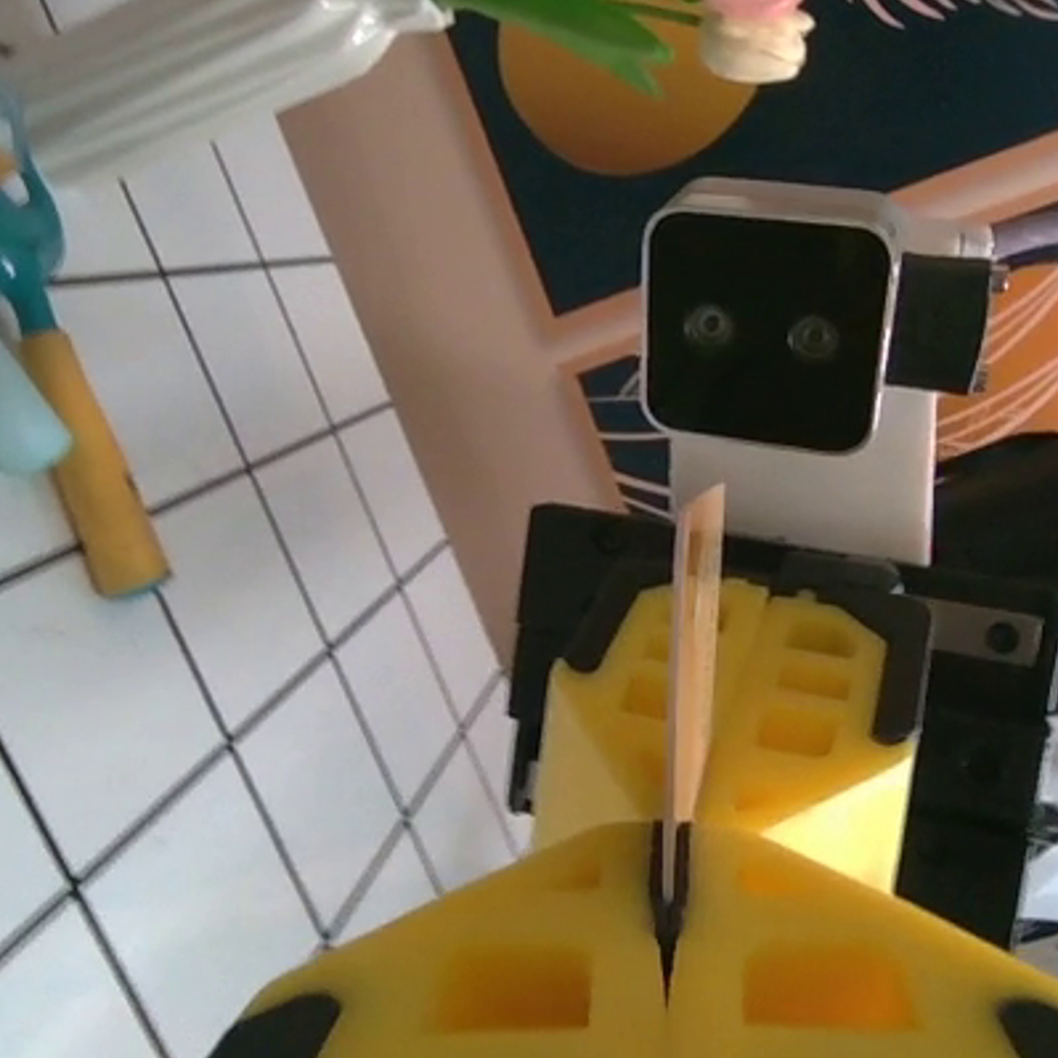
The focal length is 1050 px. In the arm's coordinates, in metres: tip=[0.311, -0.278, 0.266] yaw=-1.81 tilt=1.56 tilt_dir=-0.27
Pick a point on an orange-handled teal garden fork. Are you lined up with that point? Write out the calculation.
Orange-handled teal garden fork: at (107, 505)
Spot straight below the gripper: left of the image
Error right in the image ≈ 0.026 m
Error up in the image ≈ 0.267 m
Image right, in the arm's axes = (cos(yaw), sin(yaw)) = (cos(-1.81), sin(-1.81)) = (-0.237, -0.972)
Image up, in the arm's axes = (-sin(yaw), cos(yaw)) = (0.972, -0.237)
Move = error right * image right + error up * image up = 0.026 * (-0.237, -0.972) + 0.267 * (0.972, -0.237) = (0.253, -0.089) m
New position = tip + move = (0.311, -0.278) + (0.253, -0.089) = (0.564, -0.367) m
Distance to move = sqrt(0.253^2 + (-0.089)^2) = 0.268 m
Lined up (within 0.02 m)? 0.268 >= 0.02, so no
